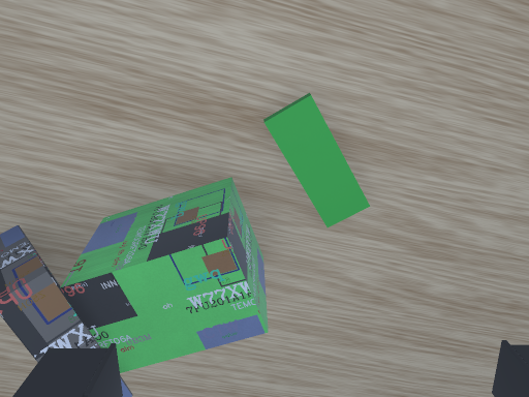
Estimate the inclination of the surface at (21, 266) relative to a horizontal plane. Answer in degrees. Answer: around 90°
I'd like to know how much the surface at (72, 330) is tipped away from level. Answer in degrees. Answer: around 37°
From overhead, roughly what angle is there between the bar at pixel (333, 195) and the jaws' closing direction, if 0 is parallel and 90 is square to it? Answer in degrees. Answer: around 60°
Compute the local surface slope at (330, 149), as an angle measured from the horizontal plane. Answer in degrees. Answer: around 0°
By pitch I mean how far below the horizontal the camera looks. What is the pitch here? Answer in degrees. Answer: around 64°
